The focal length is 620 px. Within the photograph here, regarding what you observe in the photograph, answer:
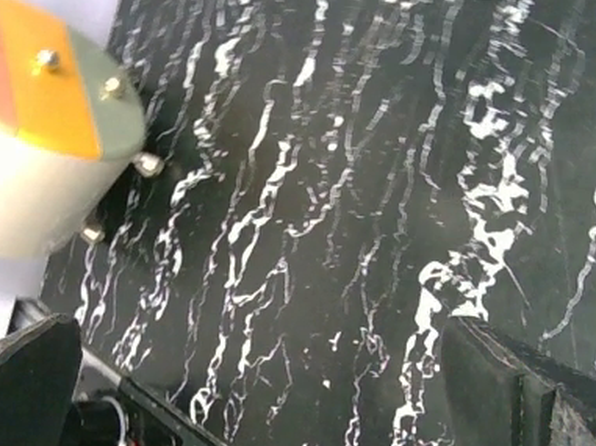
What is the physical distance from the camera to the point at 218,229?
23.83 inches

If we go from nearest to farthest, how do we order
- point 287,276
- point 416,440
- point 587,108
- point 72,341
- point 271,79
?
point 72,341 → point 587,108 → point 416,440 → point 287,276 → point 271,79

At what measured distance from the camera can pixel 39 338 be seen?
12.1cm

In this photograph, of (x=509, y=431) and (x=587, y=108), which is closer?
(x=509, y=431)

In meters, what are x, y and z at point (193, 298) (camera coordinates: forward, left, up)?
(0.612, 0.105, -0.075)

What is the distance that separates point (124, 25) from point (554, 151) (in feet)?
1.98

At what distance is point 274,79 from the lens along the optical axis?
23.30 inches

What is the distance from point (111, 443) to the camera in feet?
2.01

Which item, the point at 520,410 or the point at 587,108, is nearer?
the point at 520,410

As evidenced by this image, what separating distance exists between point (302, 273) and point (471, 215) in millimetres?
157

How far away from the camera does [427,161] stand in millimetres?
462

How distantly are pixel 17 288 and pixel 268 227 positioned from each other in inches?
18.79

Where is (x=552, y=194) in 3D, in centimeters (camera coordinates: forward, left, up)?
(39.4, -16.3, 1.8)

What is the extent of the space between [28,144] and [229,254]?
8.02 inches

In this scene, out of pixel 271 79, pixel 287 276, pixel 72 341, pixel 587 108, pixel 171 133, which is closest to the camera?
pixel 72 341

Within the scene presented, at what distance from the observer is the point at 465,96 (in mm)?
451

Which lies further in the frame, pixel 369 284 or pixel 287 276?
pixel 287 276

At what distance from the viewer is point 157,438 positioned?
60.2cm

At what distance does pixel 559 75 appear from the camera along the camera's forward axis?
407mm

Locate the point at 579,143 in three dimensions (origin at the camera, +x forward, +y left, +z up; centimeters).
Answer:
(39.0, -17.7, 5.0)

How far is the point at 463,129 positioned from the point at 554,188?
0.271 ft

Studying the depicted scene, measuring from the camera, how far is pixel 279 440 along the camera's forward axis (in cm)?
50.4

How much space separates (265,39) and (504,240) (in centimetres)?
32.5
